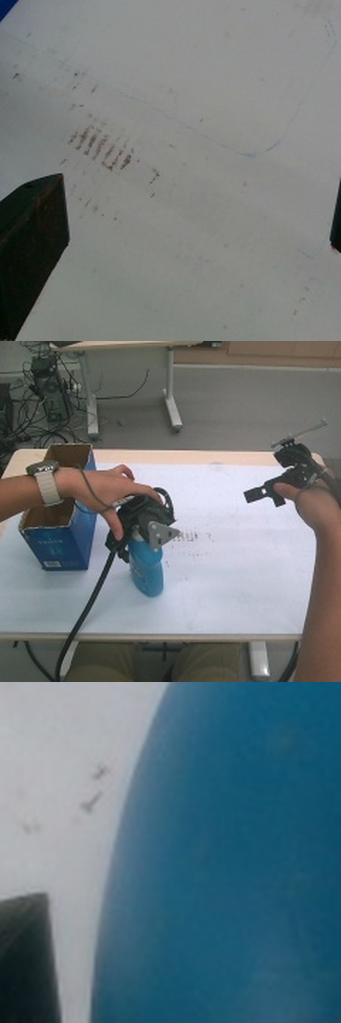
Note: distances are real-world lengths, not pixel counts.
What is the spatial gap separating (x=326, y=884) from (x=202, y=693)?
29mm

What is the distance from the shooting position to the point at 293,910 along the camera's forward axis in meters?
0.069

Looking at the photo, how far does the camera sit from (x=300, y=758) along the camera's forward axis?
0.074 metres

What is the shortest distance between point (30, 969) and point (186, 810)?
32 mm

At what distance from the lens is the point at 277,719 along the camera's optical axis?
7.7 cm

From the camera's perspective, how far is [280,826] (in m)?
0.073

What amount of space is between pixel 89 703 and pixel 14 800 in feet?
0.129

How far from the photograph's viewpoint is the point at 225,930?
7.1 cm

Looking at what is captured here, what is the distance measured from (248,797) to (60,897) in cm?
17.0

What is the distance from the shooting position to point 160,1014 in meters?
0.073

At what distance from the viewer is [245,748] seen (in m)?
0.077

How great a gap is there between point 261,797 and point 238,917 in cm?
1.3

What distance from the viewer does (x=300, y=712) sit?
0.250 ft

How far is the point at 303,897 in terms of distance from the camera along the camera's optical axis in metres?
0.069

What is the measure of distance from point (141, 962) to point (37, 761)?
0.527 ft

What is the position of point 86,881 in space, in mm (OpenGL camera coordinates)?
(-27, -10, -235)

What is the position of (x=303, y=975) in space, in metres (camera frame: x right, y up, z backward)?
(0.013, -0.012, -0.067)

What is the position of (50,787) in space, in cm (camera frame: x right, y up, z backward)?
(-3.7, 2.0, -22.9)

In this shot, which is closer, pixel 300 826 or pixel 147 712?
pixel 300 826
